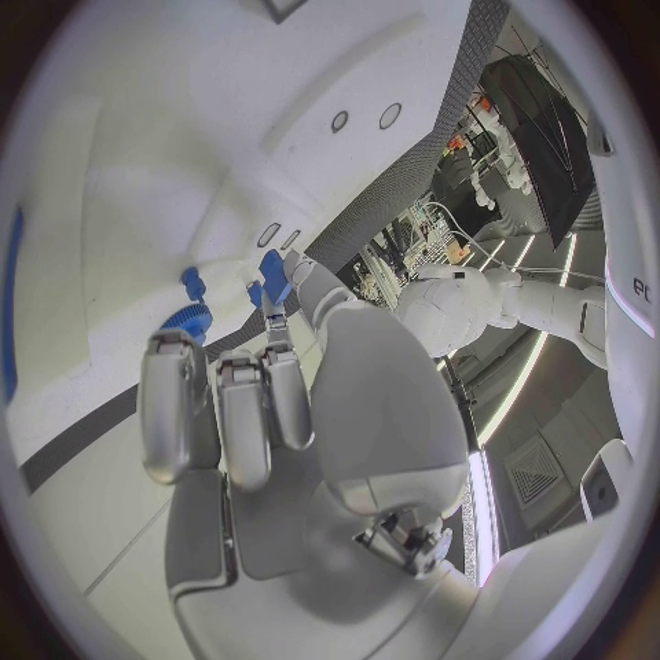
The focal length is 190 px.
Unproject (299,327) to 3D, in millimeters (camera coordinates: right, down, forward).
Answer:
(-188, -18, 1407)

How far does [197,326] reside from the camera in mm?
161

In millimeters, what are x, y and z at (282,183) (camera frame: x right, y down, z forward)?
(-29, -82, 112)

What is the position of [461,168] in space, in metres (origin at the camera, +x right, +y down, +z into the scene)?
(1.359, -1.288, 1.272)

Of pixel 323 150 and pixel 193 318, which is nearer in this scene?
pixel 323 150

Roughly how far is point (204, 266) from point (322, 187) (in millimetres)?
114

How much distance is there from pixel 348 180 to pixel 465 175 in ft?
6.81

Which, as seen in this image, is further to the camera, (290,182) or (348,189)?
(348,189)

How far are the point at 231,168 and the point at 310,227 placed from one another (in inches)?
5.13

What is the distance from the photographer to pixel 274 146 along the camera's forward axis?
3.24 inches

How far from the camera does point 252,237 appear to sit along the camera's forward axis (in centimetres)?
14.0

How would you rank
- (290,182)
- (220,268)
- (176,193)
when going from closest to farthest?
(176,193), (290,182), (220,268)

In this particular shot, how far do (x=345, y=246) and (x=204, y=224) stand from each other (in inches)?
14.85

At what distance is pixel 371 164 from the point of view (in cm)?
16.0

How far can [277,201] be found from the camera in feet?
0.41

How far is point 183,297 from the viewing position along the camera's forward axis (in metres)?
0.13

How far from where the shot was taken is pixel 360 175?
0.17m

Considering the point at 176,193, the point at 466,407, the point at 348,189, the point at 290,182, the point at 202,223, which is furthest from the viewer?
the point at 466,407

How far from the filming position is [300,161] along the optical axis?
0.10 meters

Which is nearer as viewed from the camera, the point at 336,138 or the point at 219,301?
the point at 336,138

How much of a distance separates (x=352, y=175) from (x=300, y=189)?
66 millimetres

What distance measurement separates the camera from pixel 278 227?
0.503 feet

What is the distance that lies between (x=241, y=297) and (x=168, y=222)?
163mm
